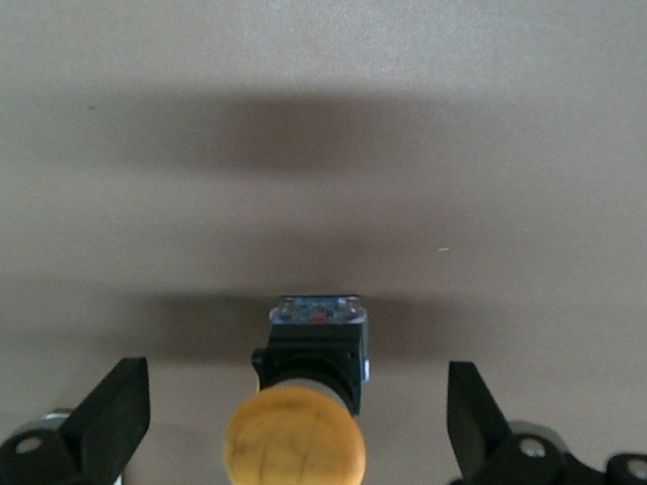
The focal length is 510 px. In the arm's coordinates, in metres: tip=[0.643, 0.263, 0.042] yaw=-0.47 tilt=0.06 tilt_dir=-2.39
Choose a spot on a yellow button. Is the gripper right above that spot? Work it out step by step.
Yellow button: pixel (295, 448)
Spot straight below the gripper: (303, 374)
Error right in the picture ~ 0.001 m
Error up in the picture ~ -0.002 m
Picture right, in the arm's axes = (cos(yaw), sin(yaw)) = (cos(-0.47), sin(-0.47)) = (0.892, -0.453)
Picture up, in the arm's axes = (-sin(yaw), cos(yaw)) = (0.453, 0.892)
Move = error right * picture right + error up * picture up = 0.001 * (0.892, -0.453) + (-0.002) * (0.453, 0.892) = (0.000, -0.002) m
Goal = tip + move = (0.643, 0.263) + (0.000, -0.002) = (0.643, 0.261) m
Distance to move = sqrt(0.000**2 + (-0.002)**2) = 0.002 m
Lined up (within 0.02 m)? 0.002 < 0.02, so yes
